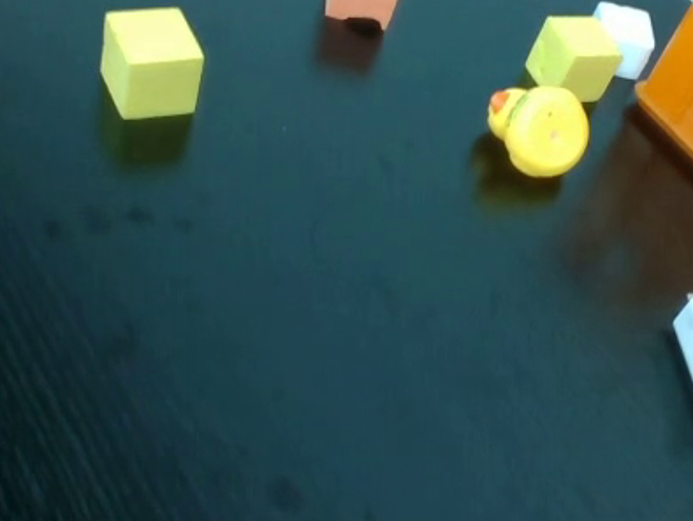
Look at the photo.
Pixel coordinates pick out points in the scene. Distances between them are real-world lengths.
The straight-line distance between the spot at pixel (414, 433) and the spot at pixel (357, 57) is 23.2 centimeters.
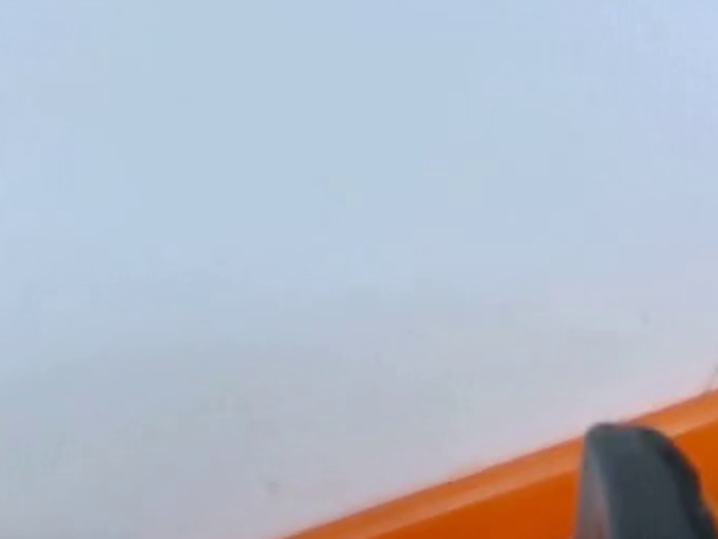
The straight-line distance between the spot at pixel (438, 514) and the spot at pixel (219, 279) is 7.5 centimeters.
